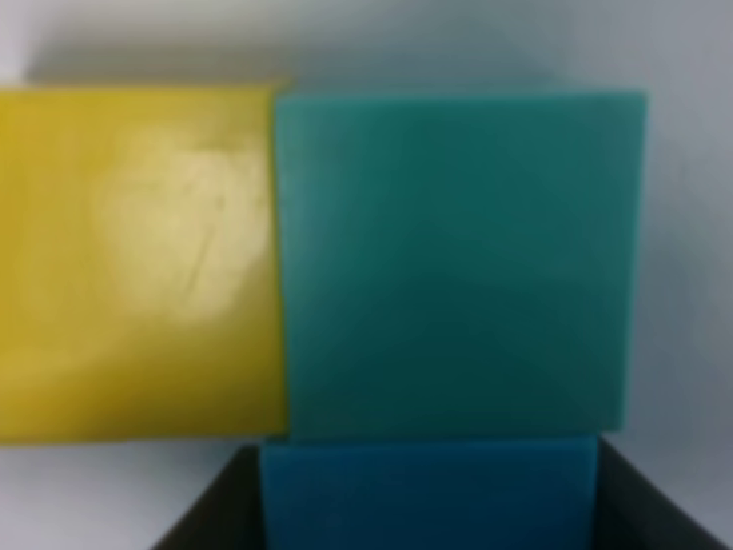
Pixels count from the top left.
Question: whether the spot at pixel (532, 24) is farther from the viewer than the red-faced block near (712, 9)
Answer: not in this picture

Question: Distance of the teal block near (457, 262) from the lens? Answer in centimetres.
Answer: 9.0

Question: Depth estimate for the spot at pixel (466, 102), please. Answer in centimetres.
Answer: 8.6

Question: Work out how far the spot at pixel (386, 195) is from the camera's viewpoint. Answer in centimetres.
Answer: 8.8

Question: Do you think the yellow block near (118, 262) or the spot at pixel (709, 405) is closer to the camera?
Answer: yellow block near (118, 262)

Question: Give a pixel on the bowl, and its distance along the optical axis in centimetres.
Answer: not in view

